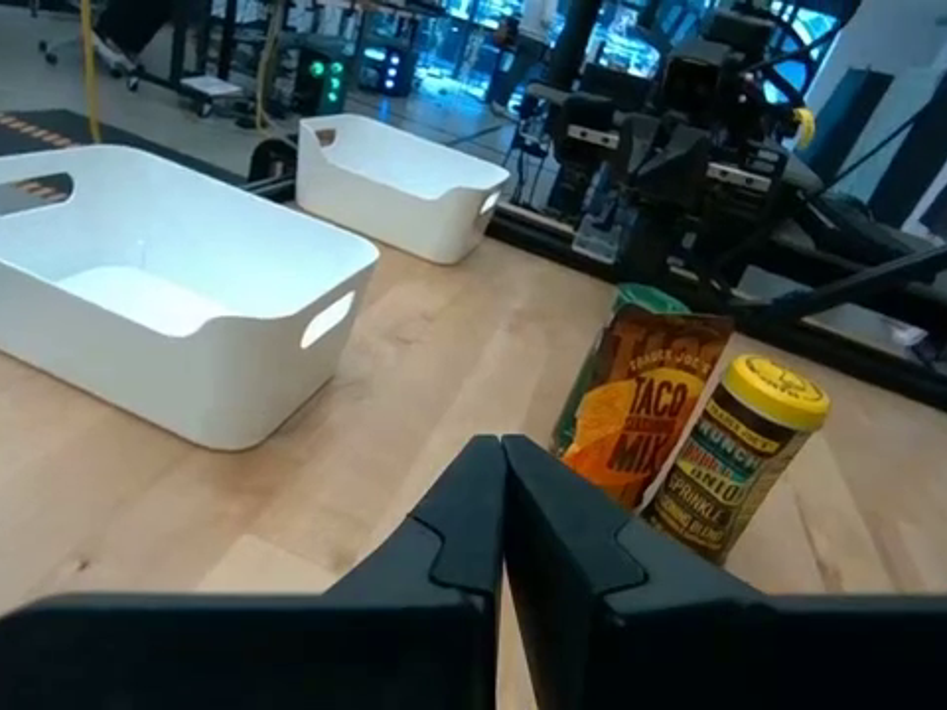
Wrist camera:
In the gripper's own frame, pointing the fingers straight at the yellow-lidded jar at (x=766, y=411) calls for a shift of 140 mm right and 64 mm down.
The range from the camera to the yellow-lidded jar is 289 mm.
